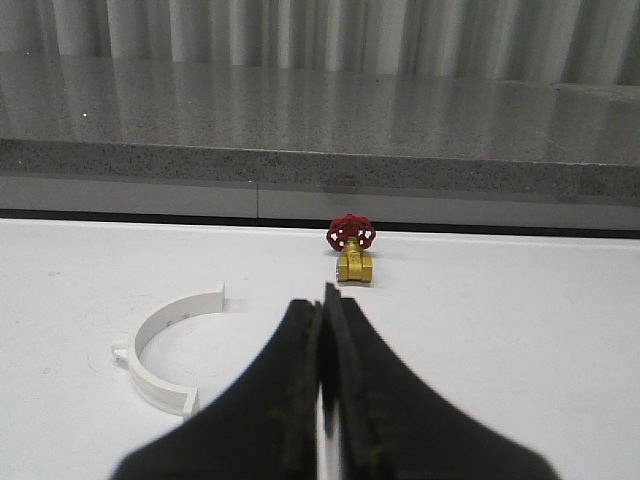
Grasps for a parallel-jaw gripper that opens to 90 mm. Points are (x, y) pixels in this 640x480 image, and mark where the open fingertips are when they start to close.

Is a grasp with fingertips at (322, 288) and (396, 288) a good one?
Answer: No

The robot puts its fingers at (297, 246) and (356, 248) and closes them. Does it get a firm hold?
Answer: No

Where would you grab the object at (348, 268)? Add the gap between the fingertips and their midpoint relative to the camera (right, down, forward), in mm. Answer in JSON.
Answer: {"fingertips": [[318, 240], [383, 244]], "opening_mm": 68, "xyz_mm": [32, 26, 521]}

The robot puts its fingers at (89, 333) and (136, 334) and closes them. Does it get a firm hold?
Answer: No

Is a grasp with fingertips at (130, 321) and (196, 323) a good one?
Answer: Yes

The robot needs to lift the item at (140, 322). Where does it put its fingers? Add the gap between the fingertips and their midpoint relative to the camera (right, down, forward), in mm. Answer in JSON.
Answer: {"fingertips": [[103, 345], [158, 345]], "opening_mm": 42, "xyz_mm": [-147, 99, 383]}

